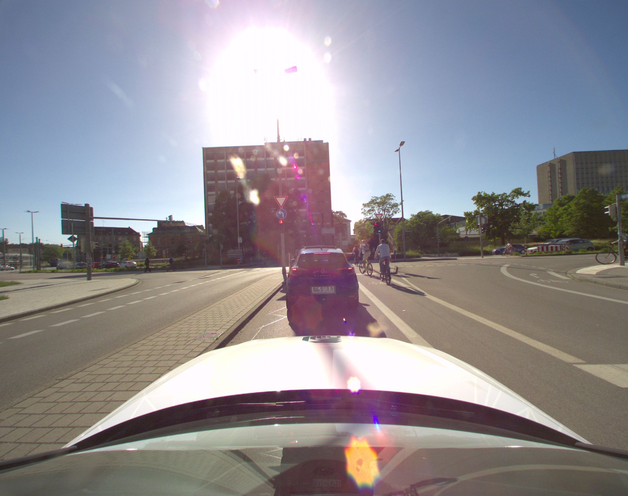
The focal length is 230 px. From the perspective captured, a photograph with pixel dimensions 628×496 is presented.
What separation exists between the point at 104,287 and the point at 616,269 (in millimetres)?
25225

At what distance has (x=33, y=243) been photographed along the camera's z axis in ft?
190

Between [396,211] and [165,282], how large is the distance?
60.5m

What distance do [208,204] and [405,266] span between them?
7800 cm

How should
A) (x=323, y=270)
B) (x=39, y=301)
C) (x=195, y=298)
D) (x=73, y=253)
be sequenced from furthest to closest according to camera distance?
(x=73, y=253) → (x=39, y=301) → (x=195, y=298) → (x=323, y=270)

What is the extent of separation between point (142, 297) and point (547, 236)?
246 ft

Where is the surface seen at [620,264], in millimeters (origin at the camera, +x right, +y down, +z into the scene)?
(14999, 868, 11658)

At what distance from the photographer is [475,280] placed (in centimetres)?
1010

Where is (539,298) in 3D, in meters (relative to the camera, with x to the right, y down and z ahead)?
(6.31, 1.45, 6.70)

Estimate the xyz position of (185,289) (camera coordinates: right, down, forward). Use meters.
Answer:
(-5.76, 1.86, 10.23)

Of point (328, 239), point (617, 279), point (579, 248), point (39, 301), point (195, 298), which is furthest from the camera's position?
point (328, 239)

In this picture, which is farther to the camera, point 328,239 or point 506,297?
point 328,239

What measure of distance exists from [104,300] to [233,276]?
688 cm

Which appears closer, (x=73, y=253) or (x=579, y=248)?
(x=579, y=248)

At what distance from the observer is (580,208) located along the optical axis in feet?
152

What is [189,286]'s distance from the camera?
1127 cm

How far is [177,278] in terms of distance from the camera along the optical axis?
1644cm

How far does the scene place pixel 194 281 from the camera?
537 inches

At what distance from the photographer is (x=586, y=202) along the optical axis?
4571 cm

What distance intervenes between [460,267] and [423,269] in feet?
8.23

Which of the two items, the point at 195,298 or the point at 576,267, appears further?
the point at 576,267

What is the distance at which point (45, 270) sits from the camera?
52272 mm

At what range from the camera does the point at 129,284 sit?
13245mm
